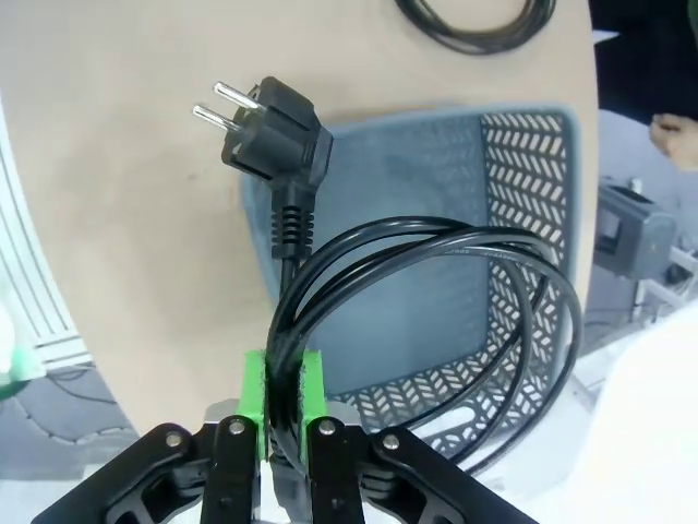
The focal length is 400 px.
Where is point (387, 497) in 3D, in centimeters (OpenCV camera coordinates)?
(1.0, 5.9, 9.2)

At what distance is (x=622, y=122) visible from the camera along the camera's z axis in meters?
1.313

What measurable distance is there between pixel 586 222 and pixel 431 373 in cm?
26.0

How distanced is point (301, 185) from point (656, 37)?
2.282 ft

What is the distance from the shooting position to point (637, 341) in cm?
56.5

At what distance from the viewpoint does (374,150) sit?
1.076 feet

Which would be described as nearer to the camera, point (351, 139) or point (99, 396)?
point (351, 139)

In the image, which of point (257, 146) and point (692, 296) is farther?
point (692, 296)

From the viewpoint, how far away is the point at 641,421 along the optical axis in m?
0.661

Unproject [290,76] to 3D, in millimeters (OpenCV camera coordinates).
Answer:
(-47, -156, 291)

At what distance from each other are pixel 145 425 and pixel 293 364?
1.193 ft

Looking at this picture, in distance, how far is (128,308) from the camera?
13.14 inches

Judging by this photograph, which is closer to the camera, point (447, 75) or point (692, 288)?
point (447, 75)

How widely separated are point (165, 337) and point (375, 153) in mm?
261

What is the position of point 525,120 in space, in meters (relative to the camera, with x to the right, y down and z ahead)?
(0.137, -0.118, 0.274)

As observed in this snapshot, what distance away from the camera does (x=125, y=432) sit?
141.9 cm

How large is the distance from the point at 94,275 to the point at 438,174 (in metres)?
0.330

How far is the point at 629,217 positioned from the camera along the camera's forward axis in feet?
3.725

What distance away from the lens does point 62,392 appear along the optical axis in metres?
1.283

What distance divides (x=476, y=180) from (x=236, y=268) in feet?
0.777

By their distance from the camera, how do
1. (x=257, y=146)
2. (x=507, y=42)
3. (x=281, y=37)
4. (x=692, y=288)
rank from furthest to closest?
1. (x=692, y=288)
2. (x=507, y=42)
3. (x=281, y=37)
4. (x=257, y=146)

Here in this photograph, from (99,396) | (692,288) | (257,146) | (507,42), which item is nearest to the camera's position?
(257,146)

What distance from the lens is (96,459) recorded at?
4.723 feet
